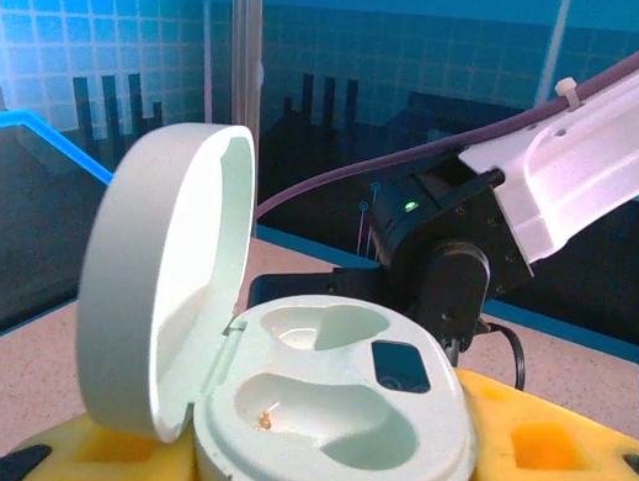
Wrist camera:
<question>Is the spot at pixel <344, 311> located more distant from the camera compared to the spot at pixel <598, 278>? Format: JSON</question>
<answer>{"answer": false}</answer>
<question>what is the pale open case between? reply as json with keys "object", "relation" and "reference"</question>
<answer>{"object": "pale open case", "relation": "between", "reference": "yellow gripper fingers"}</answer>
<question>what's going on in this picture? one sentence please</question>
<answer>an open, pale earbud-style case with empty slots is held between yellow gripper fingers, with a black and white robot arm behind it.</answer>
<question>please estimate depth for the spot at pixel <542, 337>
Answer in centimetres. Roughly is fine. Format: JSON</question>
<answer>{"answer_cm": 67}</answer>
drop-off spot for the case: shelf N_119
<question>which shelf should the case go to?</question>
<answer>shelf N_119</answer>
<question>At what distance from the camera does the charging case at <335, 416> appear? Answer in centimetres. Roughly is fine. Format: JSON</question>
<answer>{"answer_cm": 7}</answer>
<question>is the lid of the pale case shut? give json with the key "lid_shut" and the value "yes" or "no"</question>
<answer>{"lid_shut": "no"}</answer>
